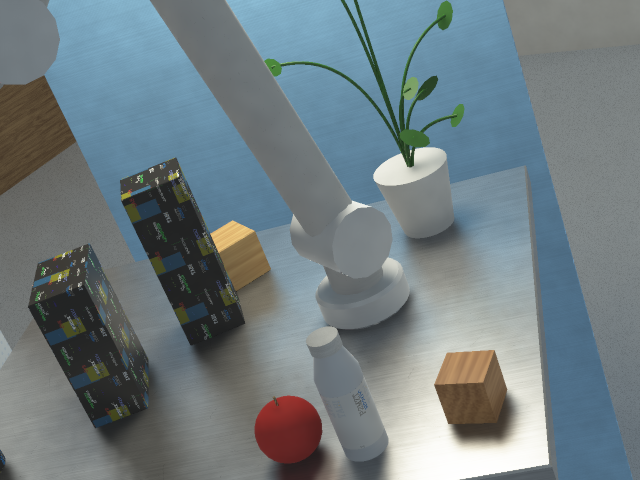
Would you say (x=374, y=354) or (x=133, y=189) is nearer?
(x=374, y=354)

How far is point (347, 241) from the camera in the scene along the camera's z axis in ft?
3.72

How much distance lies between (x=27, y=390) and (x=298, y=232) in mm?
417

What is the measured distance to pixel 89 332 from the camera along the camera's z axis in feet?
3.73

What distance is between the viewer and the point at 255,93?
3.444ft

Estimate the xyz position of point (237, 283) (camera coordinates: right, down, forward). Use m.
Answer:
(-0.105, 0.056, 1.355)

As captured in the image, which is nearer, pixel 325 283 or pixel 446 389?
pixel 446 389

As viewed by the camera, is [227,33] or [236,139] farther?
[236,139]

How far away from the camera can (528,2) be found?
398.9 cm

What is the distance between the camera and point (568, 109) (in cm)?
356.0

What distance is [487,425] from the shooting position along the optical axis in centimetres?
96.7

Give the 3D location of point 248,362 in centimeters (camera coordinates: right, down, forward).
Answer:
(-8.1, 13.8, 120.1)

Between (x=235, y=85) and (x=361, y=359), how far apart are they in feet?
1.04

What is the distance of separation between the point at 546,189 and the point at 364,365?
0.70m

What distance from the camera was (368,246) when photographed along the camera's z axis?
1.15 meters

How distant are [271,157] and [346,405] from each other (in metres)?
0.28

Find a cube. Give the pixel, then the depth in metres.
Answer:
(471, 387), 0.953 metres

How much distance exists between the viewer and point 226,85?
1042 mm
